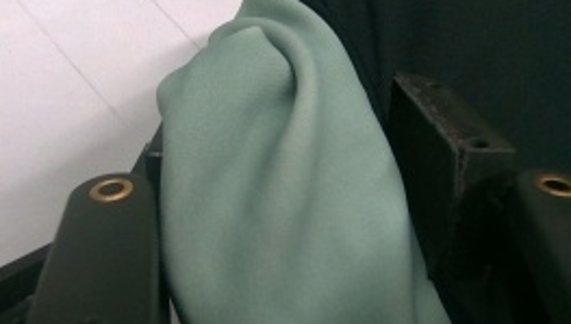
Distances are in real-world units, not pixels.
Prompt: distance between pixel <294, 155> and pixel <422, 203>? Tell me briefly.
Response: Looks like 2.4 centimeters.

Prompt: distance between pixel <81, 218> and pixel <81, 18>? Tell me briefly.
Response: Looks like 7.7 centimeters.

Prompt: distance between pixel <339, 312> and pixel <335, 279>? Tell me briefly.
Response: Looks like 0.5 centimeters.

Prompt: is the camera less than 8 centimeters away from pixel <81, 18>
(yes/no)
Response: no

